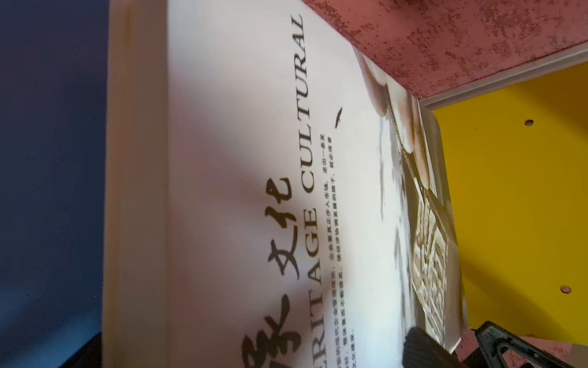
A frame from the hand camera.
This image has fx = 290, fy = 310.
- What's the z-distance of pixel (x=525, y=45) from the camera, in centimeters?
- about 48.3 cm
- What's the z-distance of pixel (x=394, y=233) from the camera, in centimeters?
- about 15.9 cm
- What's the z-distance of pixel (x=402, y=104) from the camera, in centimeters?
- about 19.6 cm
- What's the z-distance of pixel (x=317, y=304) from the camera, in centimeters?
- about 9.7 cm
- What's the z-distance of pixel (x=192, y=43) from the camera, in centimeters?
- about 7.0 cm
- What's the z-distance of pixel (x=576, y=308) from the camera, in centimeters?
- about 25.0 cm
